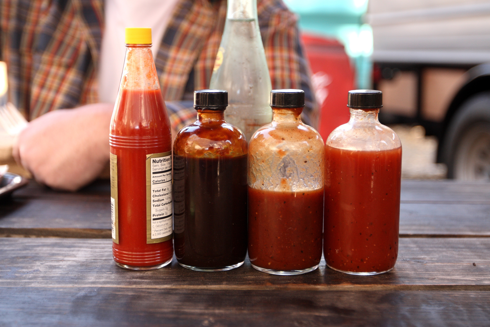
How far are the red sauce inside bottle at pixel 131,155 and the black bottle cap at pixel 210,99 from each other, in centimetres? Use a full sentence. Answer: distance from the red sauce inside bottle at pixel 131,155 to the black bottle cap at pixel 210,99 is roughly 7.7 centimetres
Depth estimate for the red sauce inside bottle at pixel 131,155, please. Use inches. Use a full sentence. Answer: The red sauce inside bottle at pixel 131,155 lies at roughly 21.3 inches from the camera.
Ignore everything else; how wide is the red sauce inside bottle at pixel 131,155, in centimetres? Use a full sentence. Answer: To fit around the red sauce inside bottle at pixel 131,155, the fingers should spread 4.6 centimetres.
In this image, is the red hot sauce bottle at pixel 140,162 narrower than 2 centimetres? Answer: nope
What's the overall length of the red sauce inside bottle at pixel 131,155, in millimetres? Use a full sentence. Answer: Along its longest axis, the red sauce inside bottle at pixel 131,155 measures 139 millimetres.
